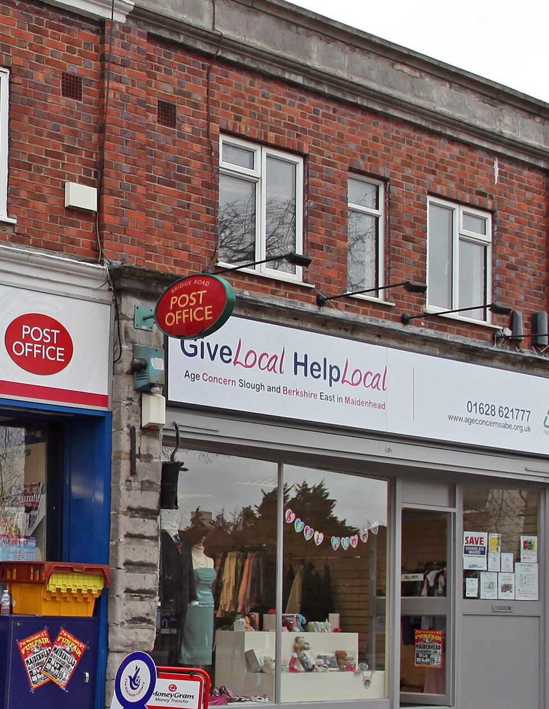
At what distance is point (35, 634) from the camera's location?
38.1 feet

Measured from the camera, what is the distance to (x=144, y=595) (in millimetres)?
12311

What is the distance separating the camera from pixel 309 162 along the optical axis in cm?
1459

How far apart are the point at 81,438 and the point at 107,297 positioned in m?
1.34

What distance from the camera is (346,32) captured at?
14.8 m

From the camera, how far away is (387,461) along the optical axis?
14743 mm

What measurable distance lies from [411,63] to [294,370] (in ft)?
14.1

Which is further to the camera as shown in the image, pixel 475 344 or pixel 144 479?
pixel 475 344

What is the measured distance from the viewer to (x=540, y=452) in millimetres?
16308

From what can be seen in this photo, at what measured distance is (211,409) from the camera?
13068mm

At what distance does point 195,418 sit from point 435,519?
13.6 ft

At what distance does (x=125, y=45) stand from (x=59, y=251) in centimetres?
225

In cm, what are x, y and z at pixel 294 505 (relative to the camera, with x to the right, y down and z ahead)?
(21, 160, 1420)

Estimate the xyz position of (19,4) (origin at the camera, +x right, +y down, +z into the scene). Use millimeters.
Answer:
(-2347, -3223, 12348)

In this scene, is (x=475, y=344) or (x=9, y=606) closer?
(x=9, y=606)

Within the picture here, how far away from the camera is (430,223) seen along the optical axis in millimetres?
15901

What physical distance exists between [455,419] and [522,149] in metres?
3.88

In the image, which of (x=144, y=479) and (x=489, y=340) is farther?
(x=489, y=340)

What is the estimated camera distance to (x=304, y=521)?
14289 millimetres

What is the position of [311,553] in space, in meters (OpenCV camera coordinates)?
(0.40, 2.13, 14.36)

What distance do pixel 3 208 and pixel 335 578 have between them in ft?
18.1
